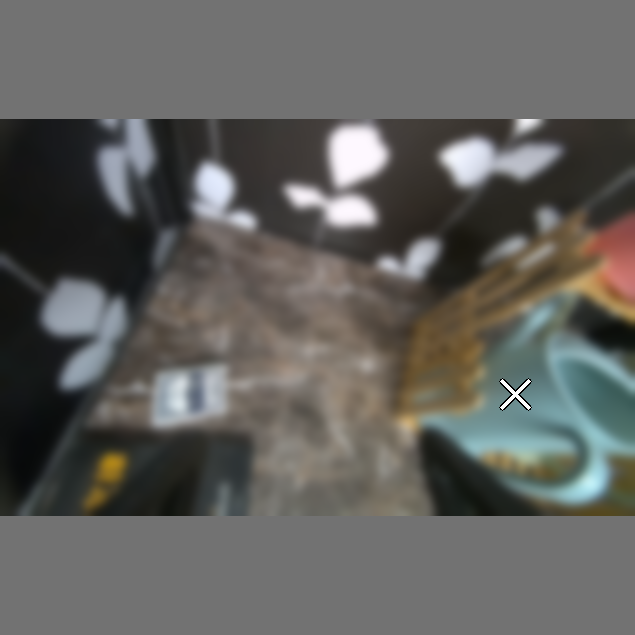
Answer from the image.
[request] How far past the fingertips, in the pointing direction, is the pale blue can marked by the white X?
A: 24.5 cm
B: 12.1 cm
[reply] B
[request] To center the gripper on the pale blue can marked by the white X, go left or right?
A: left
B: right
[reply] B
